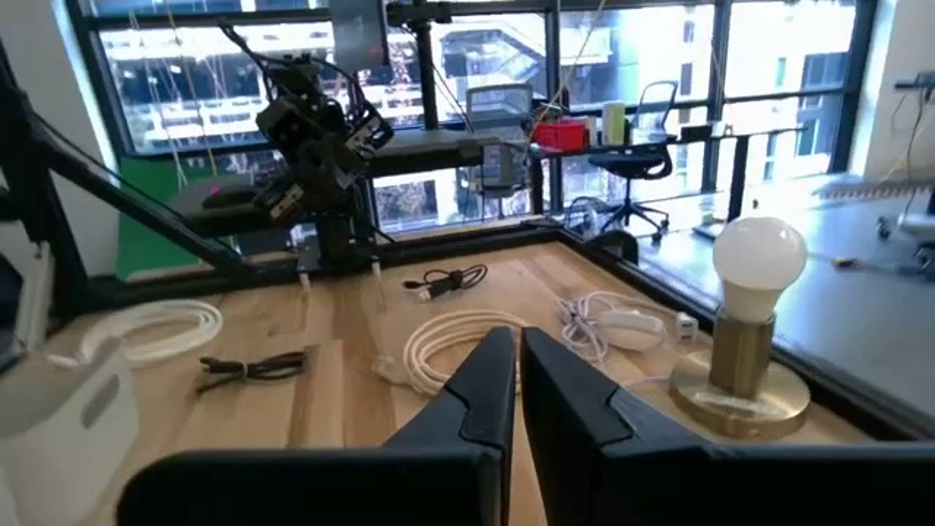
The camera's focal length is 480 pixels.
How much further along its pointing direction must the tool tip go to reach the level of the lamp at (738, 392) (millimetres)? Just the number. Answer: 209
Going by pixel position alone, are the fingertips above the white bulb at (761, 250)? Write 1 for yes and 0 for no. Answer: 0
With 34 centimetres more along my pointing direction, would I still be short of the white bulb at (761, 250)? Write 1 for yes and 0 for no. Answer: 0
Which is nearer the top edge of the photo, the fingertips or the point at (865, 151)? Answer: the point at (865, 151)
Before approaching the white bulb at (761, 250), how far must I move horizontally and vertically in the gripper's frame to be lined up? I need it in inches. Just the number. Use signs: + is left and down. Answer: [-7.2, 1.9]
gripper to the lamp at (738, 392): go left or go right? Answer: right
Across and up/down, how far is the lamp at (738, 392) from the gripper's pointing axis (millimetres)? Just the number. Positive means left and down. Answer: [-191, 164]
